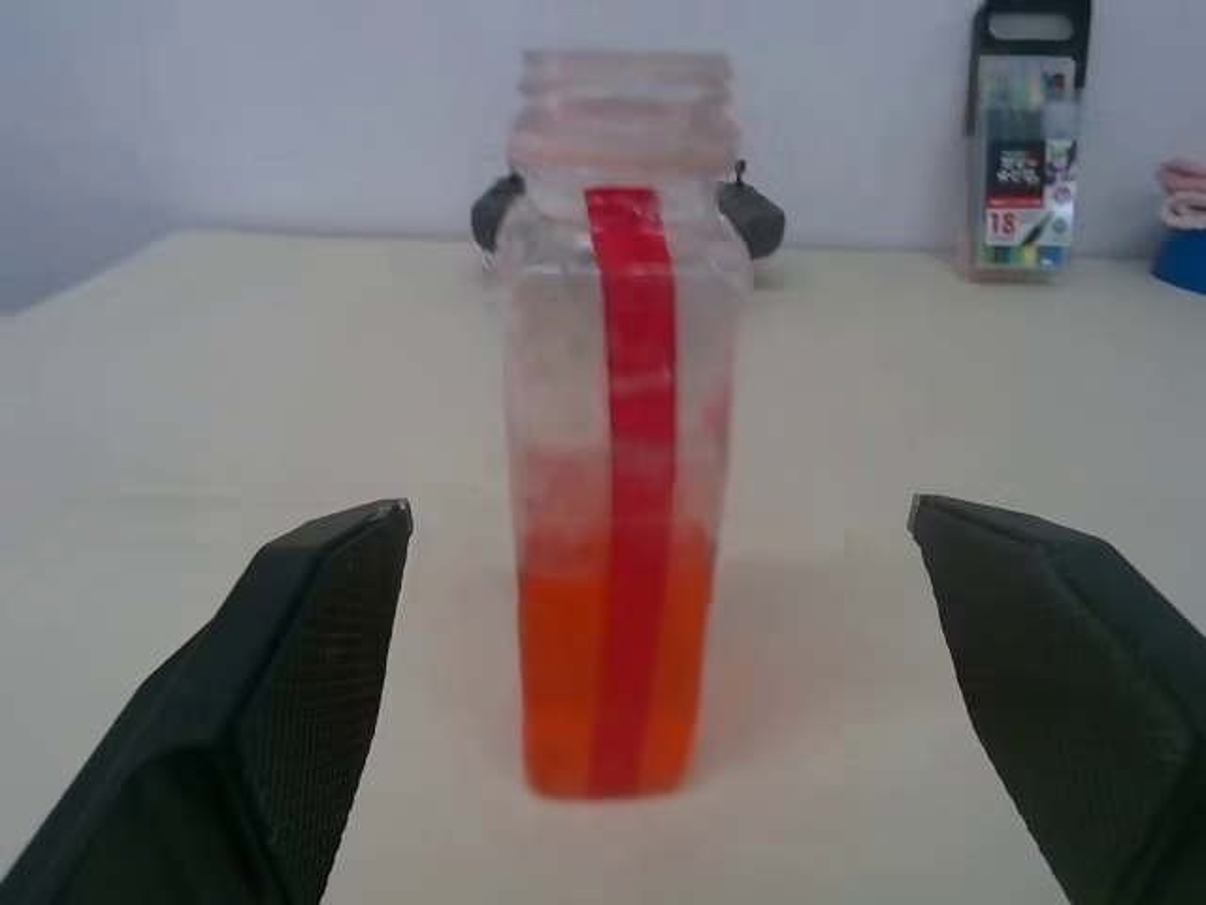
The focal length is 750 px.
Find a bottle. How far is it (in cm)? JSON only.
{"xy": [622, 264], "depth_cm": 12.2}
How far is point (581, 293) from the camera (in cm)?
12.2
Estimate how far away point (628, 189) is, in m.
0.131
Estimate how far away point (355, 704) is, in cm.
7.9
